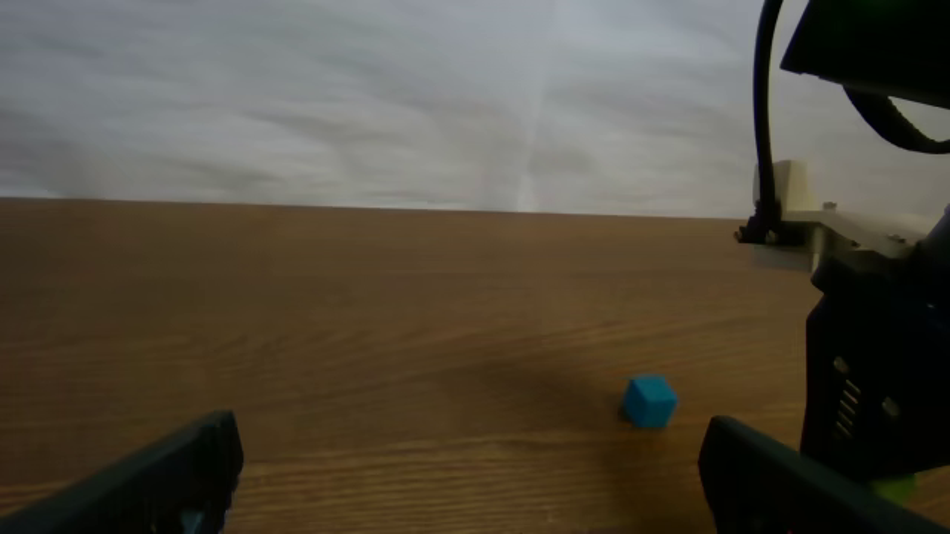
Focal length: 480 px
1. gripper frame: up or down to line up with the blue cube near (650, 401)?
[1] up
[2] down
[2] down
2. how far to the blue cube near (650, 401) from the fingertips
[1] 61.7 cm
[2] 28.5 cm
[2] 28.5 cm
